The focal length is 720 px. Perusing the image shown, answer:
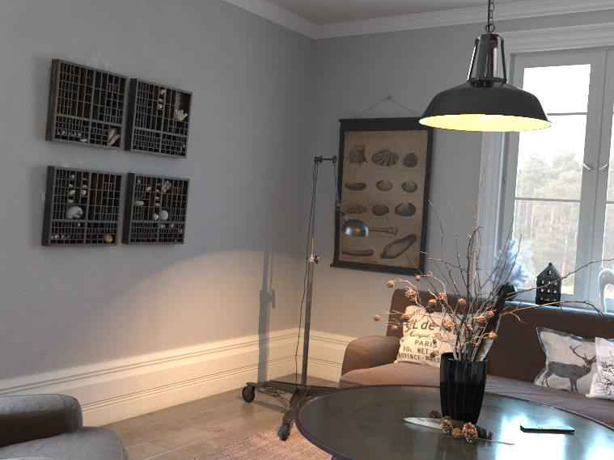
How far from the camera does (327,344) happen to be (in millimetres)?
5560

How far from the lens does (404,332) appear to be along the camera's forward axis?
14.5 ft

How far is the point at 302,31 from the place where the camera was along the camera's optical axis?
5.53 meters

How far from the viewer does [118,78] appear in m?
3.95

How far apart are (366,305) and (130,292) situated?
1.92 m

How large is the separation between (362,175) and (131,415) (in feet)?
7.89

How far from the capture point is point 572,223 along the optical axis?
183 inches

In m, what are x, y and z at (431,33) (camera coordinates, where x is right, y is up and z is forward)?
(0.89, 1.40, 5.15)

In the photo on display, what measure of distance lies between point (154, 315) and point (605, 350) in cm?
256

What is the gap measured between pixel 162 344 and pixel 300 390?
911 millimetres

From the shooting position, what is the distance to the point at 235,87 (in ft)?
16.1

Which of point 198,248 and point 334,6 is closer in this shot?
point 198,248

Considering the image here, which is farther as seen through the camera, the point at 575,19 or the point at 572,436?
the point at 575,19

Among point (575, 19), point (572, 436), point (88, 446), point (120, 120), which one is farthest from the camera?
point (575, 19)

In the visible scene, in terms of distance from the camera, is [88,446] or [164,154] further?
[164,154]

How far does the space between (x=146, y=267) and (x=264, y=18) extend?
6.70 feet

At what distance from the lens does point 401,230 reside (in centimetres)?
522

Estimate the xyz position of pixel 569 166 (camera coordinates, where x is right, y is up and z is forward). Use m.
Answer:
(1.69, 0.41, 4.67)

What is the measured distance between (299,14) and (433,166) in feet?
4.92

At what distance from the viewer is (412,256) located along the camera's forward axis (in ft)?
16.9

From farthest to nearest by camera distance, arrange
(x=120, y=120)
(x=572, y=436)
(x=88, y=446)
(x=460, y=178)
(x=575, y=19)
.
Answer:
(x=460, y=178)
(x=575, y=19)
(x=120, y=120)
(x=572, y=436)
(x=88, y=446)

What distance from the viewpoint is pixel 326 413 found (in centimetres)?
286

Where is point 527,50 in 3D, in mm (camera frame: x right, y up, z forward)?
(1450, 1180, 4768)
